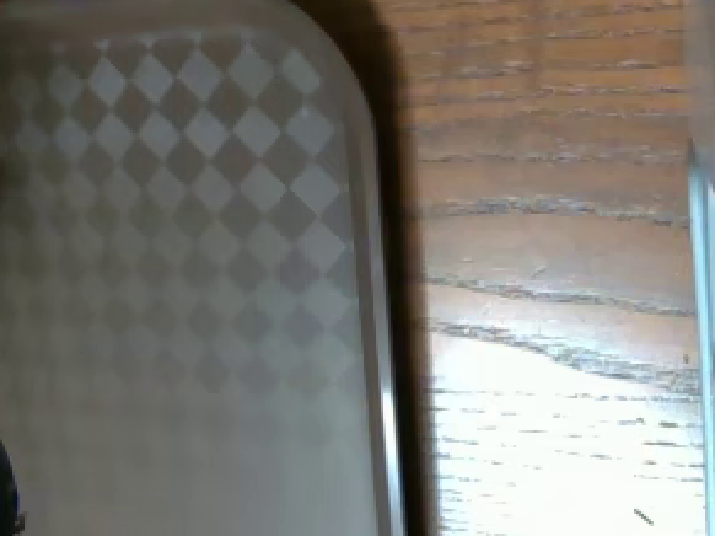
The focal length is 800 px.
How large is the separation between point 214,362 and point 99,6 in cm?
12.0

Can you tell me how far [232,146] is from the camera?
0.24 m

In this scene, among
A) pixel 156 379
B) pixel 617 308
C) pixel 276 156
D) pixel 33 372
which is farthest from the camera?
pixel 33 372

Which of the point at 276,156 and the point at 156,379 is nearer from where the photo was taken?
the point at 276,156

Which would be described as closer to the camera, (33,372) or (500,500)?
(500,500)

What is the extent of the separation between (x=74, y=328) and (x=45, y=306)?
14 millimetres

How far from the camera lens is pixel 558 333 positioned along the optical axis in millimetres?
224

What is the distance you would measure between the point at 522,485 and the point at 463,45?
13.1 centimetres

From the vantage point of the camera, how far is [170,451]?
11.44 inches

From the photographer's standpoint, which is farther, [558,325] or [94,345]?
[94,345]

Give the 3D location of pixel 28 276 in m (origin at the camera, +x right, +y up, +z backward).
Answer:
(-0.118, -0.003, -0.293)

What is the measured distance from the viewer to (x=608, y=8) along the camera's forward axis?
0.634 feet

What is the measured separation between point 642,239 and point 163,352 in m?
0.16

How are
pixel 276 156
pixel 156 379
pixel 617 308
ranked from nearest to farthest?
pixel 617 308 < pixel 276 156 < pixel 156 379

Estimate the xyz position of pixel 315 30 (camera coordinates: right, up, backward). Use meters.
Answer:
(-0.012, 0.067, -0.220)

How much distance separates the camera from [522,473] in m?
0.24

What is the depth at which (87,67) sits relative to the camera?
0.26 m

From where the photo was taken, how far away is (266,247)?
25.0 centimetres

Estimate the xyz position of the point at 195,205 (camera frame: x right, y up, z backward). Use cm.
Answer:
(-5.1, 2.0, -25.6)

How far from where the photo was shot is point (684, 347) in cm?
21.2

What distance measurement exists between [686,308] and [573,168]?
48mm

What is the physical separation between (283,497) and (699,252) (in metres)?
0.16

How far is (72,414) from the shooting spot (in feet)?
1.00
